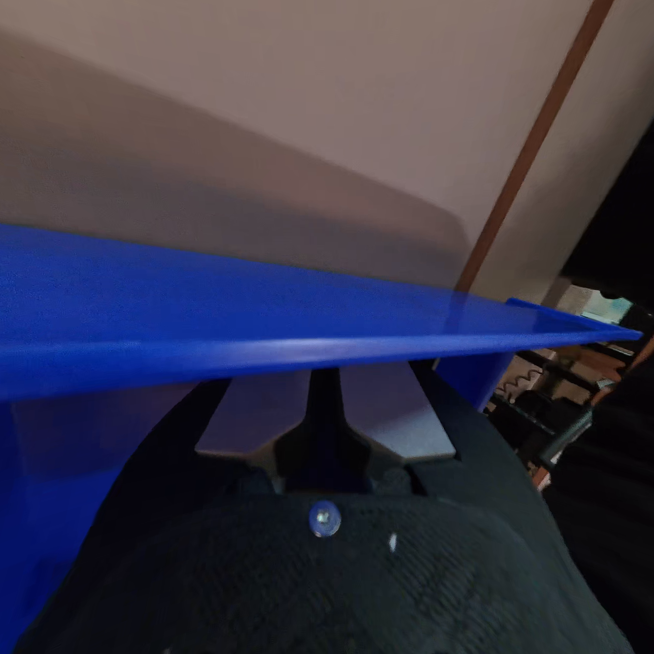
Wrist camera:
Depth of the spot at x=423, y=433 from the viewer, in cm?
6.9 cm

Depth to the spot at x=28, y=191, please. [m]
0.084 m

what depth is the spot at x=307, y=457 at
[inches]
3.0 in

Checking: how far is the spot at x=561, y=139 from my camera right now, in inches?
8.0 in

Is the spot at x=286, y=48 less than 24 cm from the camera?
Yes

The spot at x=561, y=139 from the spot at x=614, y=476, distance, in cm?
27.4 cm

